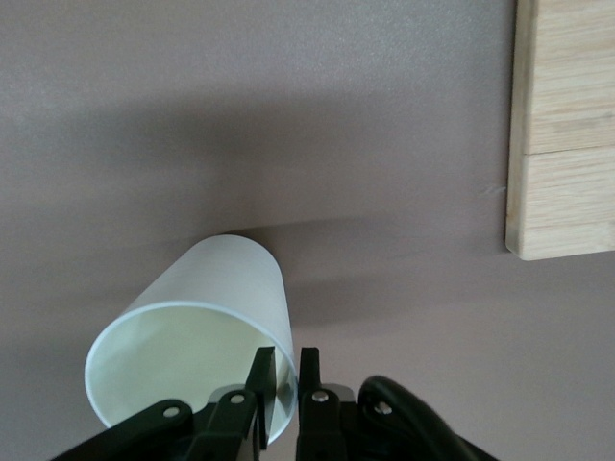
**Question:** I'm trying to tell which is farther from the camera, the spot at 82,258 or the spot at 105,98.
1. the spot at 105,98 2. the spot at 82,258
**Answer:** 2

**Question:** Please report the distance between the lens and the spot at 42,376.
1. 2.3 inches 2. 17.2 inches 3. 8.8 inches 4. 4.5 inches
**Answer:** 3

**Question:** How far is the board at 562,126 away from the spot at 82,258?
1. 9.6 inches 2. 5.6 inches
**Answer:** 1

